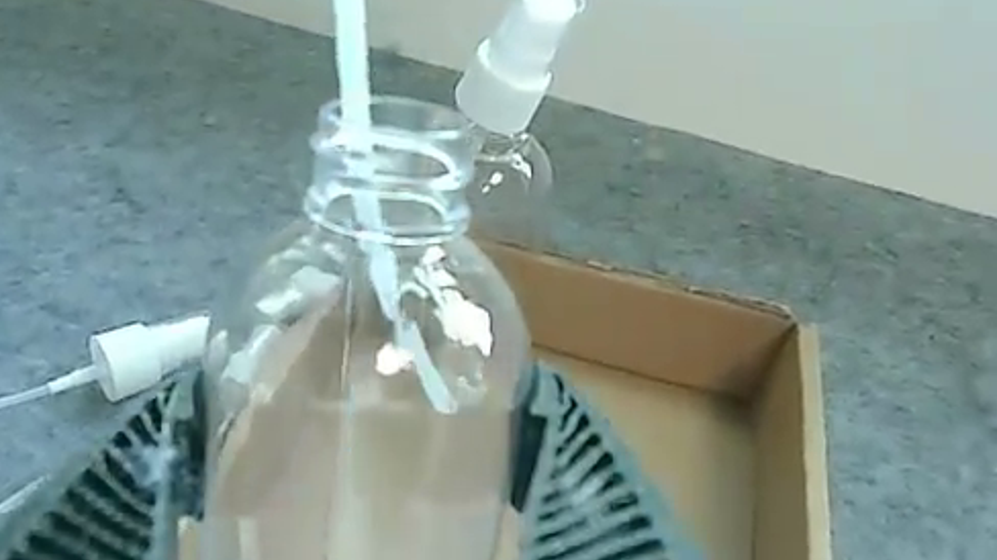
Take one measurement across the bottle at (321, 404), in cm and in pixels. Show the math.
Actual span ≈ 3.7 cm
Edge pixels: (205, 398), (509, 415)
Apparent span = √((509 - 205)² + (415 - 398)²) = 304 px
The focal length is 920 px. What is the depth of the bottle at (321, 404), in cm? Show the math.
Distance from the camera = focal length × actual span / apparent span = 920 × 3.7 / 304 = 11.2 cm
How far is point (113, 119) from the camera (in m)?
0.46
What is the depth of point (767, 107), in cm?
44.4
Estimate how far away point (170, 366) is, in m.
0.31
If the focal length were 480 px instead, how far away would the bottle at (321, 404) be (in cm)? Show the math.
Distance from the camera = focal length × actual span / apparent span = 480 × 3.7 / 304 = 5.8 cm
